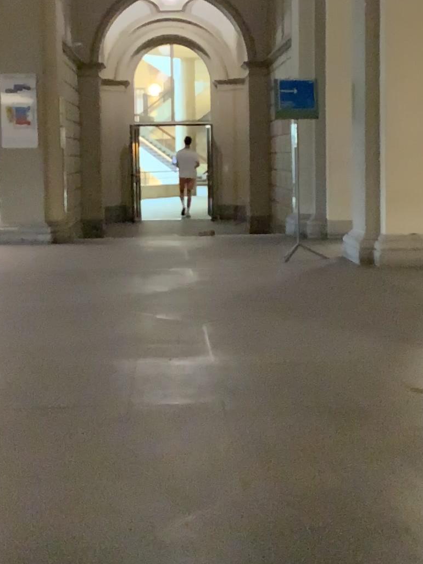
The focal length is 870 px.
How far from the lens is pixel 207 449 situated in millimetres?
3228

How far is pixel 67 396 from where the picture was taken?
12.9 feet

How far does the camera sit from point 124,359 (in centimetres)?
458

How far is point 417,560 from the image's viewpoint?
2.36 meters

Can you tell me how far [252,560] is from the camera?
7.81 ft

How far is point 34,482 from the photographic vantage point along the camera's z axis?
2.96m

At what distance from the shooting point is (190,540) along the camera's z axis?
251 cm

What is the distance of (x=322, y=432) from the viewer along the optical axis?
338 centimetres
